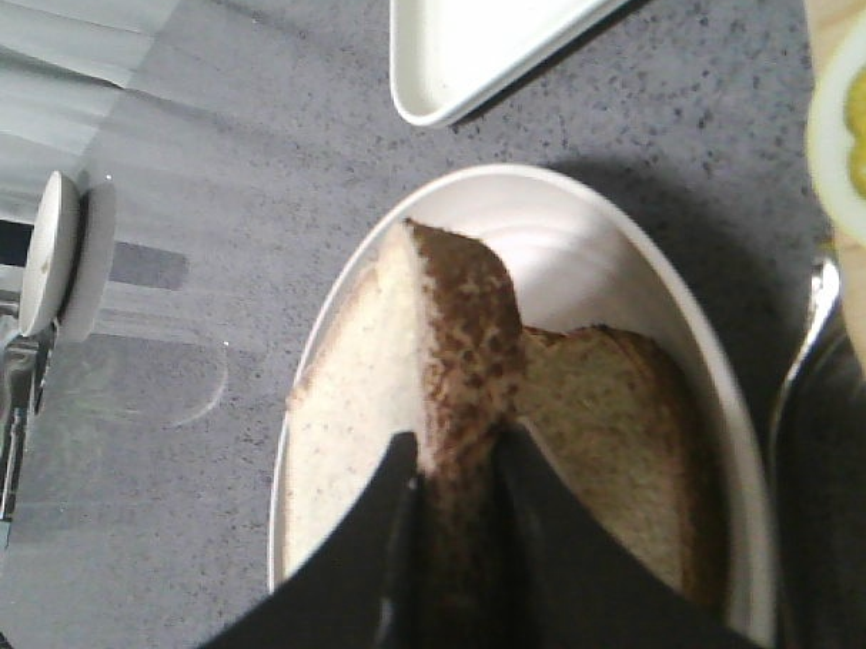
Question: Would a robot be mistaken if it reported that the metal utensil at x=808, y=335 appears right of the bread at x=358, y=378 in the camera image?
Answer: no

Question: With the camera looking straight north, which compass direction, west or east, leads from the bread at x=358, y=378 toward the metal utensil at x=808, y=335?
Answer: east

